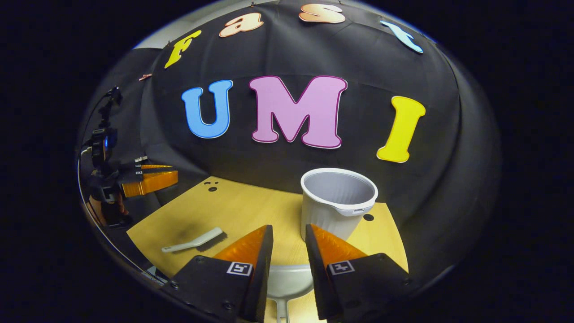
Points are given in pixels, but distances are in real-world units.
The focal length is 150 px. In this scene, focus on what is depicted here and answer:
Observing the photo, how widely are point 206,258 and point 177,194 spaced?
85.9cm

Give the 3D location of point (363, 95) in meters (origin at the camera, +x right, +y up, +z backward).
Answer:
(0.255, 0.264, -0.382)

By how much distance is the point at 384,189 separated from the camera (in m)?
0.556

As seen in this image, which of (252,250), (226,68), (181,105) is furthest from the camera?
(181,105)

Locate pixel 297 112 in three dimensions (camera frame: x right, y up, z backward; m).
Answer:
(0.036, 0.210, -0.475)

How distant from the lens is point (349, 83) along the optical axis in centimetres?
37.3

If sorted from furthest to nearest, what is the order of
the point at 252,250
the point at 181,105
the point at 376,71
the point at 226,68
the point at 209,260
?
the point at 181,105 → the point at 226,68 → the point at 376,71 → the point at 252,250 → the point at 209,260

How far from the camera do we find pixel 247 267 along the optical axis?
0.067 metres

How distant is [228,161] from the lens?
701 mm

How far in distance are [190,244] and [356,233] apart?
1.911 feet

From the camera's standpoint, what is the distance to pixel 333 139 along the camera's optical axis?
1.648ft

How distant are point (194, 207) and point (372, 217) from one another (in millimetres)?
828

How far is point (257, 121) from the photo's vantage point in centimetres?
53.4

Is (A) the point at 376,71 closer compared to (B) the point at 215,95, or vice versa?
(A) the point at 376,71

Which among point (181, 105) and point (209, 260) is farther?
point (181, 105)

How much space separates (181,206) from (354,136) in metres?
0.868

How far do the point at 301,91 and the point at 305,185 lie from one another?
1.154 ft

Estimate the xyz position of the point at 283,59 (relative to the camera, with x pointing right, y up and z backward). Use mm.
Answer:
(-16, 413, -372)

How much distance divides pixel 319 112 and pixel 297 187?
1.348ft

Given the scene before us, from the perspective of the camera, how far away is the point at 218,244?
38.7 cm

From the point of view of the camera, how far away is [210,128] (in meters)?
0.599

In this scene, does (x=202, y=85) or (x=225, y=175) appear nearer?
(x=202, y=85)

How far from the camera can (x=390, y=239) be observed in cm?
37.0
